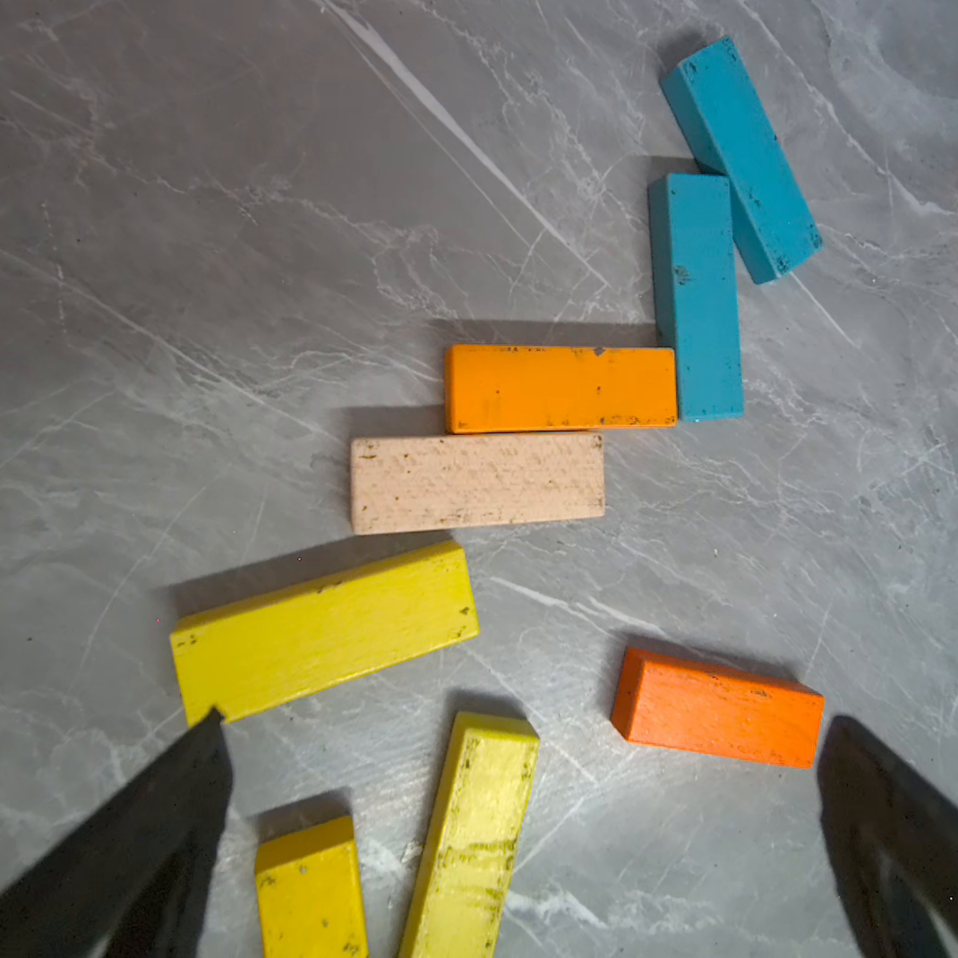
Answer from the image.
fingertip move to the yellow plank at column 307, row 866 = left 7 centimeters; down 11 centimeters; forward 4 centimeters
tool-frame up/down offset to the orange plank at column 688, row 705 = down 11 centimeters
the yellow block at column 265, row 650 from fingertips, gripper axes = left 8 centimeters; down 5 centimeters; forward 7 centimeters
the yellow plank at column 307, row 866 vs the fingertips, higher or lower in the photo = lower
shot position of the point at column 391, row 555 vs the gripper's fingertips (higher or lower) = higher
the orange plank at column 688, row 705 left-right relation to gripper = right
